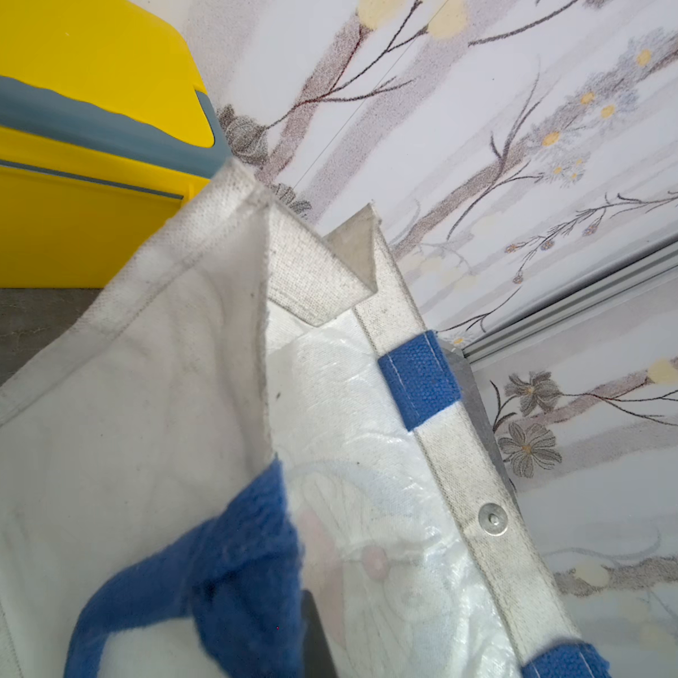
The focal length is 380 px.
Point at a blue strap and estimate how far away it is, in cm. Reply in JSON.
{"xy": [415, 368], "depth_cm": 20.7}
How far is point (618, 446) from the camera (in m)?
0.642
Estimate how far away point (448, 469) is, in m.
0.216
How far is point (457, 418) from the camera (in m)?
0.217
